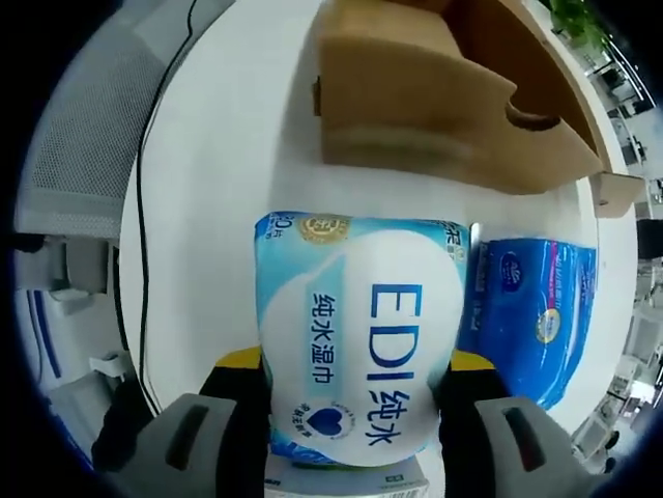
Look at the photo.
Let me check the distance from the shoe box at (x=447, y=98) to point (x=244, y=148). Tell me briefly.
The distance is about 13 centimetres.
depth from camera for point (x=244, y=148)
Tell me briefly.
Estimated at 12 centimetres.
So how far away from us is the shoe box at (x=447, y=98) in this picture? Tell me briefly.
I'd estimate 5 centimetres.
what is distance between point (x=300, y=383) and point (x=381, y=210)
Tell me briefly.
It comes to 10 centimetres.
